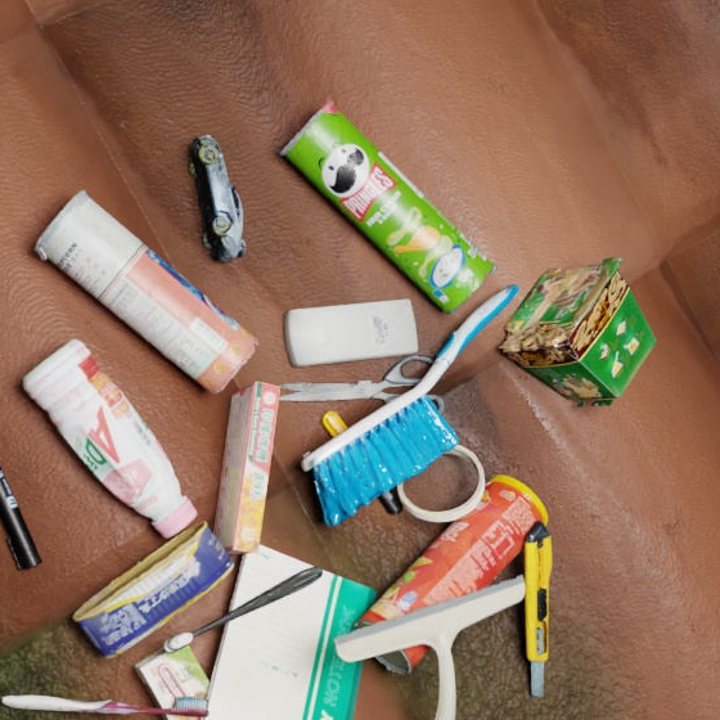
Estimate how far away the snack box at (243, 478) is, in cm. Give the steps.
Edges: (259, 381), (235, 553)
Physical size across the view ≈ 16.2 cm
Size in pixels = √((259 - 235)² + (553 - 381)²) = 174 px
Focal length ≈ 1180 px
Depth = focal length · physical size / size in pixels = 1180 · 16.2 / 174 = 109.9 cm
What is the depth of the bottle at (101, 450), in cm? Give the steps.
Edges: (45, 357), (182, 530)
Physical size across the view ≈ 20.1 cm
Size in pixels = √((182 - 45)² + (530 - 357)²) = 221 px
Depth = focal length · physical size / size in pixels = 1180 · 20.1 / 221 = 107.3 cm
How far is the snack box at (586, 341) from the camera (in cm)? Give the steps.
Edges: (619, 258), (538, 379)
Physical size across the view ≈ 14.9 cm
Size in pixels = √((619 - 538)² + (379 - 258)²) = 146 px
Depth = focal length · physical size / size in pixels = 1180 · 14.9 / 146 = 120.4 cm
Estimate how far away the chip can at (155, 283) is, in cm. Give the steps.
Edges: (52, 218), (237, 374)
Physical size across the view ≈ 22.4 cm
Size in pixels = √((237 - 52)² + (374 - 218)²) = 242 px
Depth = focal length · physical size / size in pixels = 1180 · 22.4 / 242 = 109.2 cm
